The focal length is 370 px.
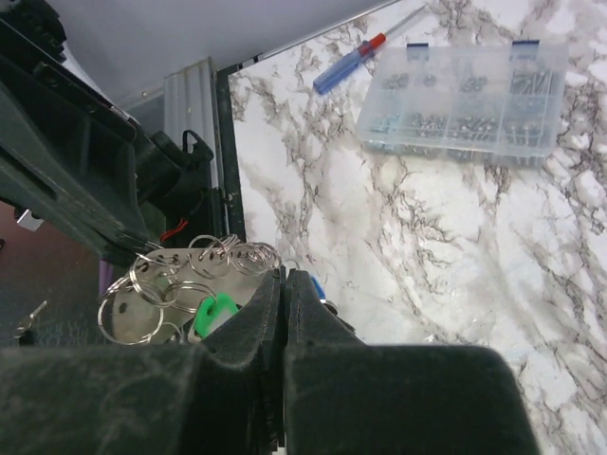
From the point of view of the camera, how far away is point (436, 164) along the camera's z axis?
1.389ft

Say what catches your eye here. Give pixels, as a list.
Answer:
- keyring [138, 281]
- clear compartment box [465, 104]

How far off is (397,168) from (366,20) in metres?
0.278

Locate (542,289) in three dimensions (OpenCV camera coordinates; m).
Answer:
(0.215, 0.054, 0.336)

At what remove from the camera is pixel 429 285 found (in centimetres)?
37.1

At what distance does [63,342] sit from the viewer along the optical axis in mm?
494

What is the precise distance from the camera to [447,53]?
44.6cm

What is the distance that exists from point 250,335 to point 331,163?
1.339ft

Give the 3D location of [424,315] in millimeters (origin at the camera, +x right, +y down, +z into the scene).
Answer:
(115, 83, 361)

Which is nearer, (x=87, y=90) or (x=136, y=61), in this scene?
(x=87, y=90)

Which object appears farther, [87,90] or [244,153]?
[244,153]

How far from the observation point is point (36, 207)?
0.449 ft

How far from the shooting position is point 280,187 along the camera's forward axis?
48.4 cm

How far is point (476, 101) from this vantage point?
1.358 feet

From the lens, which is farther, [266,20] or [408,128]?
[266,20]

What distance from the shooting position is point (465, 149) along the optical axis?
0.385m

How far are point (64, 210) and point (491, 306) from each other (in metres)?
0.344

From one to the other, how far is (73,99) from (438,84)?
41.0 centimetres
